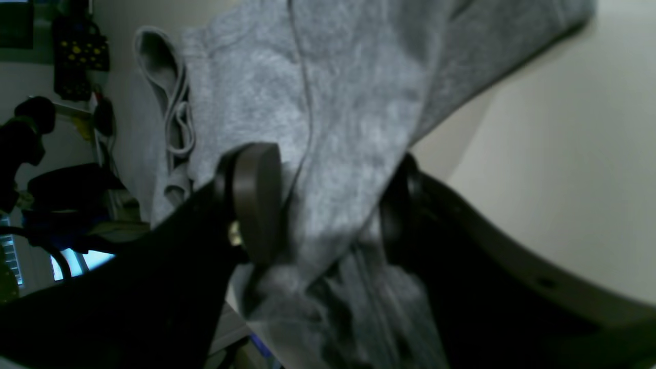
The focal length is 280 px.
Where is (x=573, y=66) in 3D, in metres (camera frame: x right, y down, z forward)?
(0.061, -0.029, 0.069)

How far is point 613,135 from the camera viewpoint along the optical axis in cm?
6.6

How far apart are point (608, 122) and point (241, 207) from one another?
3.81 inches

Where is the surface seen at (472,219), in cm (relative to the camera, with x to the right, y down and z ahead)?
(3.5, 0.9, 7.0)

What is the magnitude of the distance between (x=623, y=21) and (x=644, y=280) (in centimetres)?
6.1

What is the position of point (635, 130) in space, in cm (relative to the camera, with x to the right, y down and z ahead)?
(7.1, -1.3, 6.4)

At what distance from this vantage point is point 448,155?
90 millimetres

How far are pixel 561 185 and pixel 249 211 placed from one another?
8.6 centimetres

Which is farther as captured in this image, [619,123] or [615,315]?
[619,123]

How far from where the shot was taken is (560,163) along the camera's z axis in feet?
0.242

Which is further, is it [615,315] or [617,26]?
[617,26]

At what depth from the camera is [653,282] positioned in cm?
6.5

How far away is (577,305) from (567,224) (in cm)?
3.7

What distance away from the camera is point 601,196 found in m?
0.069

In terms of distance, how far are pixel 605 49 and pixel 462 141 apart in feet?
0.124

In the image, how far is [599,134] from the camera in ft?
0.223

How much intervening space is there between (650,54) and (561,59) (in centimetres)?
1.6

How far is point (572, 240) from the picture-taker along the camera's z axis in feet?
0.243

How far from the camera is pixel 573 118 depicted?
0.232ft

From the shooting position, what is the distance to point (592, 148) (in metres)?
0.069

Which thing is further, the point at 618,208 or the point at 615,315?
the point at 618,208
